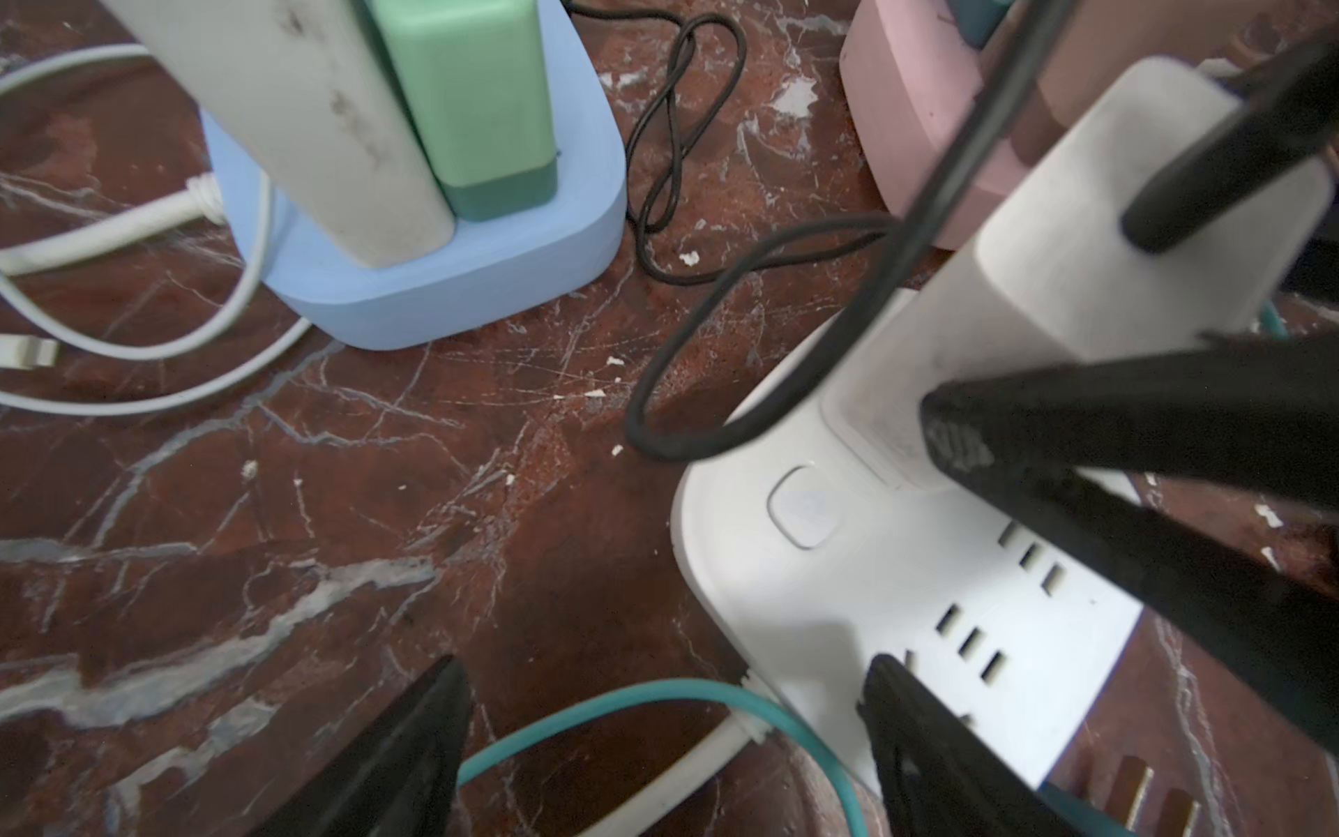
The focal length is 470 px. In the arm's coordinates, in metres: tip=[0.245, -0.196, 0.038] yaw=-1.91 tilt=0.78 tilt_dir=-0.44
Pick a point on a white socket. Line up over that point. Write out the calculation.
White socket: pixel (834, 579)
Spot straight below the gripper: (656, 673)
Offset right in the image: about 0.038 m
Offset up in the image: about 0.019 m
Image right, in the arm's axes = (cos(yaw), sin(yaw)) = (cos(-1.91), sin(-1.91)) = (-0.333, -0.943)
Image up, in the arm's axes = (-sin(yaw), cos(yaw)) = (0.943, -0.333)
Move = offset right * image right + offset up * image up = 0.038 * (-0.333, -0.943) + 0.019 * (0.943, -0.333) = (0.005, -0.042) m
New position = tip + move = (0.245, -0.196) + (0.005, -0.042) = (0.250, -0.238) m
Distance to move = sqrt(0.005^2 + (-0.042)^2) = 0.042 m
Lined up before the move (within 0.02 m)? 0.042 >= 0.02, so no
